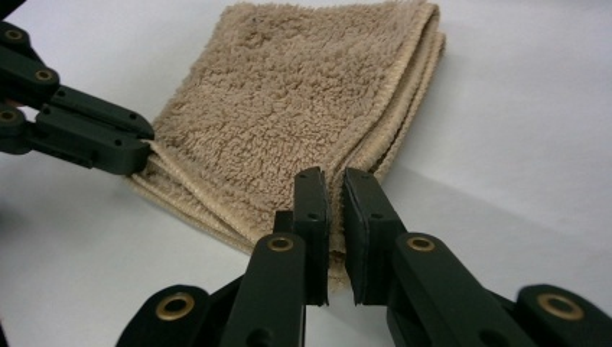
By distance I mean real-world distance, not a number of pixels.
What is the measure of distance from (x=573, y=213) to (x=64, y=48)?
407mm

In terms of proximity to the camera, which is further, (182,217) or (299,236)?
(182,217)

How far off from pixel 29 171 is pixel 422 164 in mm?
263

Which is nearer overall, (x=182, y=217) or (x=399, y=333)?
(x=399, y=333)

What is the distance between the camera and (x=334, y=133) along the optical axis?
11.4cm

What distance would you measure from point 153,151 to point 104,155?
0.067 ft

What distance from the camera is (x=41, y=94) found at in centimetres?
12.6

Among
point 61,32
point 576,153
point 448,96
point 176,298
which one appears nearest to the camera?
point 176,298

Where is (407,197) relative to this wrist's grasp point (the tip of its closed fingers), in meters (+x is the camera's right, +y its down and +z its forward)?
(0.031, 0.003, 0.009)

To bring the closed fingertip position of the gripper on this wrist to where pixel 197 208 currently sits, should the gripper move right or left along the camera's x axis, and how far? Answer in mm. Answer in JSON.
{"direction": "left", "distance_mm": 53}

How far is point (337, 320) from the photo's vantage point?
110 mm

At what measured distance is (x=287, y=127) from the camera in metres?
0.126

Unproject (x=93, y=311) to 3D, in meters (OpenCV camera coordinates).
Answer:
(-0.100, 0.065, 0.147)

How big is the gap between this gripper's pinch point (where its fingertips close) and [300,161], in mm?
15

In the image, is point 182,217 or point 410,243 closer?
point 410,243

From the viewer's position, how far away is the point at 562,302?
52 millimetres

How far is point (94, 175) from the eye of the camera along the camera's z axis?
0.195m

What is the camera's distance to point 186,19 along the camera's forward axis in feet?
0.811

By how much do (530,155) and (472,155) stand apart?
1.9 centimetres

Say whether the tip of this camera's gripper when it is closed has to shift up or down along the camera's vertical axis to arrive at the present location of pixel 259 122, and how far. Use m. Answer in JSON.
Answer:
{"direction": "up", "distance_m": 0.029}

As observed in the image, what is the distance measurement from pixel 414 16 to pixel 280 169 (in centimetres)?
8.0

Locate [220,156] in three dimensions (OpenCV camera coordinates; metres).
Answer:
(-0.036, -0.007, 0.132)

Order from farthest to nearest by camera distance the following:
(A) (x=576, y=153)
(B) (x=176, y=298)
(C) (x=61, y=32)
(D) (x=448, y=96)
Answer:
(C) (x=61, y=32) > (D) (x=448, y=96) > (A) (x=576, y=153) > (B) (x=176, y=298)

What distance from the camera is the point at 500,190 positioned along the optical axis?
111 millimetres

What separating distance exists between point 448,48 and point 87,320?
0.212 m

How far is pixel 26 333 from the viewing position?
15.4 centimetres

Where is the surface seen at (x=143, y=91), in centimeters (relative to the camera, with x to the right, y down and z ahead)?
(-11.4, -5.7, 22.0)
